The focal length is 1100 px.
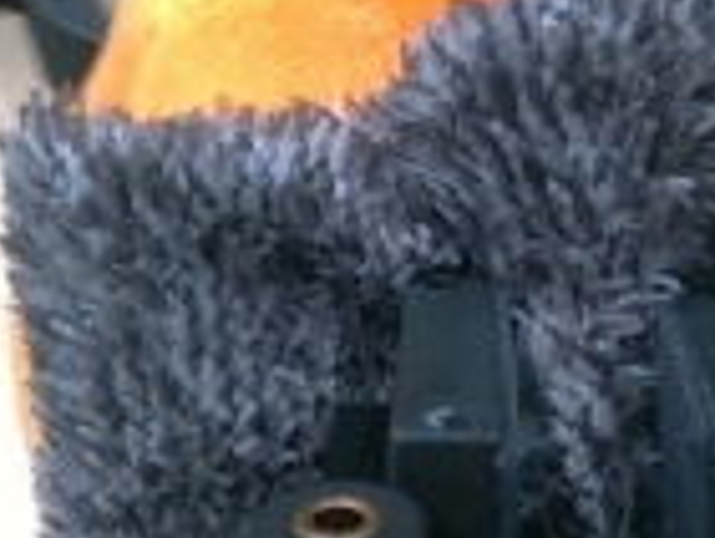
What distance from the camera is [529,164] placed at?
86mm

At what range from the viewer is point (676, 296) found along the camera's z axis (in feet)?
0.289

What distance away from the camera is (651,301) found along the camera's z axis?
89mm

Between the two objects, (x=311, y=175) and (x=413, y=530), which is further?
(x=311, y=175)

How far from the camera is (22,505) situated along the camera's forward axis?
231 millimetres

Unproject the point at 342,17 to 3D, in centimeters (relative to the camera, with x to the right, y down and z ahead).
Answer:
(-0.1, -2.7, 12.0)

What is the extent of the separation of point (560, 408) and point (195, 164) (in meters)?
0.035

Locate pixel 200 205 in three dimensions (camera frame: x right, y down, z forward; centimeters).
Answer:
(-1.2, -0.5, 8.9)

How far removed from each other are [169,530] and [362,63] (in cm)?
5.3

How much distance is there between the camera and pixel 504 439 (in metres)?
0.071

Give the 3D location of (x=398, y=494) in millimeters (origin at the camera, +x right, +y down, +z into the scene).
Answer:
(3, 14, 70)

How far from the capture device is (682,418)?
0.257 ft

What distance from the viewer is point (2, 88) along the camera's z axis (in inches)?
12.85

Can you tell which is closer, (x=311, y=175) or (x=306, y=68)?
(x=311, y=175)

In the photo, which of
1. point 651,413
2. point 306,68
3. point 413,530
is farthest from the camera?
point 306,68

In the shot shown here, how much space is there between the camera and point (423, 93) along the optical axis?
0.284 feet

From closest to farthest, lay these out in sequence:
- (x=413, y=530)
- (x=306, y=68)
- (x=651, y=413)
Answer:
(x=413, y=530), (x=651, y=413), (x=306, y=68)

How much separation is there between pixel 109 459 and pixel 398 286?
0.095 feet

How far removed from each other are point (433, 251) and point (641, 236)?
0.017 m

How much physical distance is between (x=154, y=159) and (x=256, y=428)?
0.024 metres

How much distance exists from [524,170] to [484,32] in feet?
0.037

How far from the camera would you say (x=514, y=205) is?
8.8 cm
